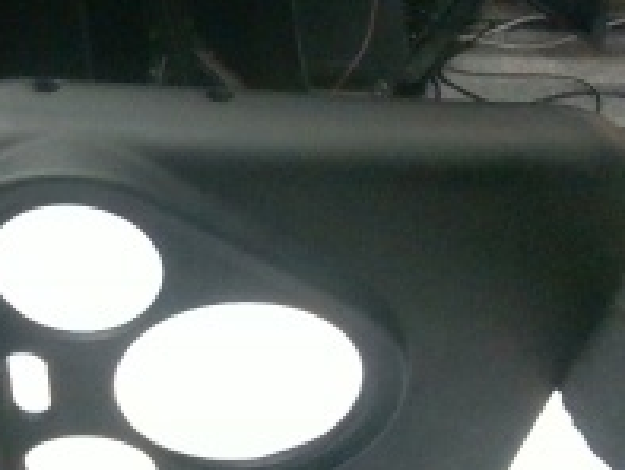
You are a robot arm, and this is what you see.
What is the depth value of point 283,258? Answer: 7.2 cm
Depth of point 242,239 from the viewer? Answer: 7.0 cm
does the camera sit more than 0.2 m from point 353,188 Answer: No
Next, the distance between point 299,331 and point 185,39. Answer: 160.0 cm
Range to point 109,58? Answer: 152.8 cm
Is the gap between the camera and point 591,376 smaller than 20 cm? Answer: Yes
